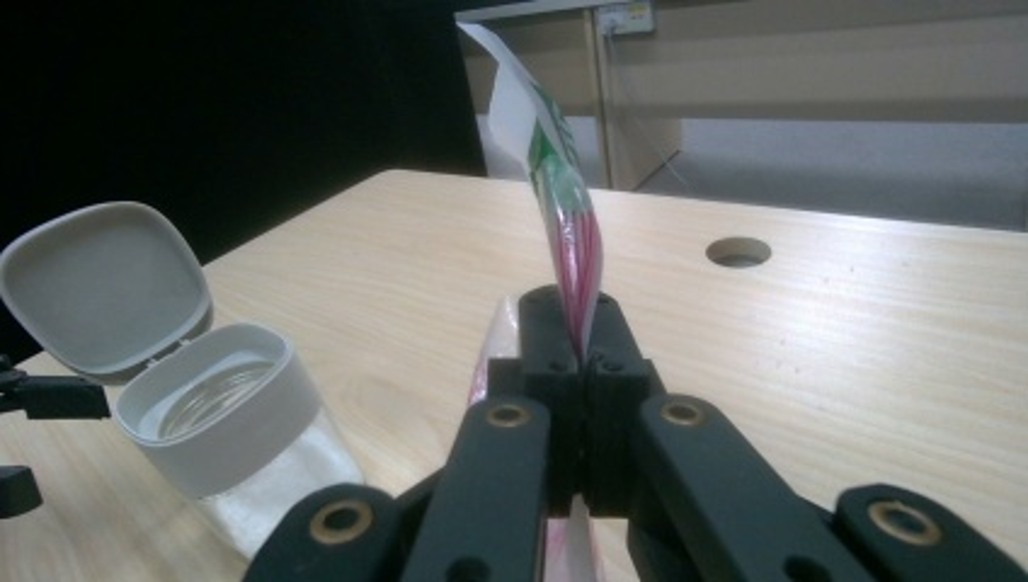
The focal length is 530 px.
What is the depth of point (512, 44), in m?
1.861
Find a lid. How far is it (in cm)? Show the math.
Pixel: (105, 294)
Opposite edges: (61, 220), (150, 358)
Span in the image = sqrt((150 - 61)**2 + (358 - 220)**2) = 164 px
True span ~ 7.6 cm
Distance from the camera = focal length * true span / span in the image = 530 * 7.6 / 164 = 24.6 cm
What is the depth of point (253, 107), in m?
1.088
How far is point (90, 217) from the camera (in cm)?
24.0
